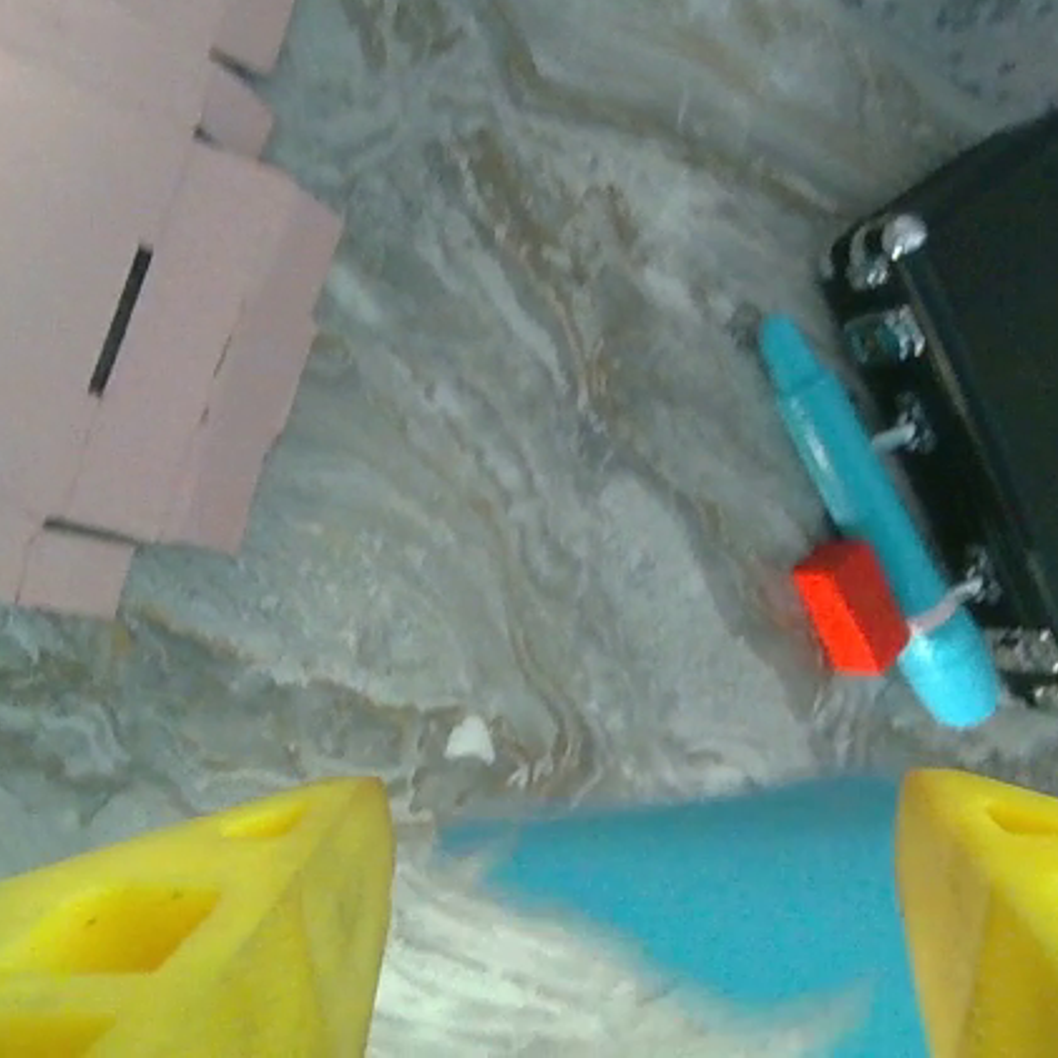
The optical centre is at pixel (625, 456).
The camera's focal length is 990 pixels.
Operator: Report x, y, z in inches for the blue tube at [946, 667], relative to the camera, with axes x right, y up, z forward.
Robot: 6.4, -4.2, 19.6
